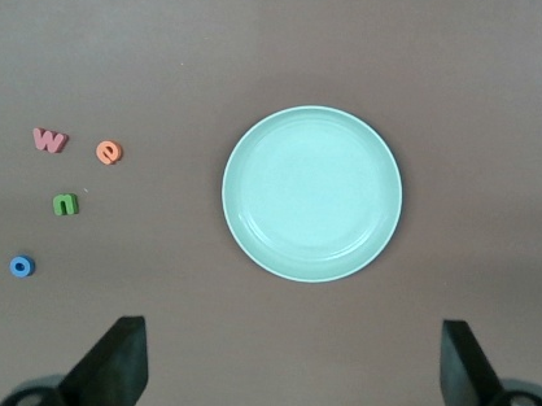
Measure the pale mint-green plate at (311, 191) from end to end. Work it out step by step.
True size: about 19.8 cm
Opposite edges: (222, 194), (401, 194)
Apparent size = 401 - 222 = 179 px
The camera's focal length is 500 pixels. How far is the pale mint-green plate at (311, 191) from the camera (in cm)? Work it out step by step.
Distance from the camera = focal length * true size / apparent size = 500 * 19.8 / 179 = 55.3 cm
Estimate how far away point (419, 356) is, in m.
0.59
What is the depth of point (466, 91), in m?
0.56
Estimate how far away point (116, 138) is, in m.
0.58
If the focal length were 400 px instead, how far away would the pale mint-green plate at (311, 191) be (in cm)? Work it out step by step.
Distance from the camera = focal length * true size / apparent size = 400 * 19.8 / 179 = 44.2 cm
